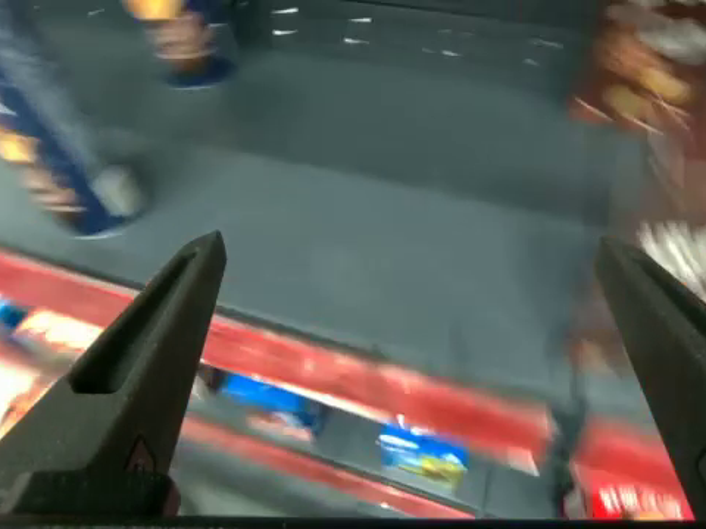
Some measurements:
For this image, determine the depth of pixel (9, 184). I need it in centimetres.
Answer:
39.9
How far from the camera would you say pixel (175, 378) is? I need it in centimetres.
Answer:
9.5
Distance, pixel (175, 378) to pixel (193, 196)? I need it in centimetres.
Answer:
30.4
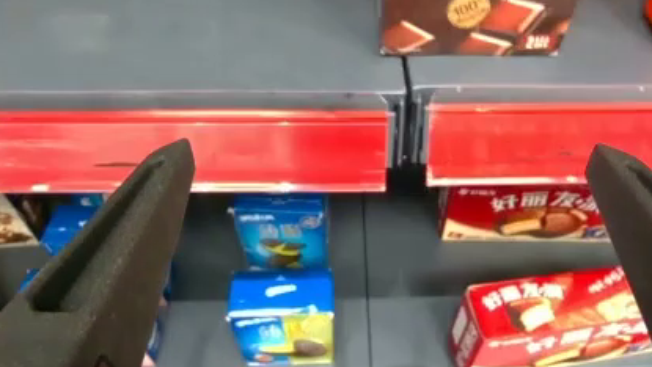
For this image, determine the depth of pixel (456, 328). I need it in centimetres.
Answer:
53.0
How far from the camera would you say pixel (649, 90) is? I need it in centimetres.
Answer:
22.3
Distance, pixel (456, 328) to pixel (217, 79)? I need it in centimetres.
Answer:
40.0
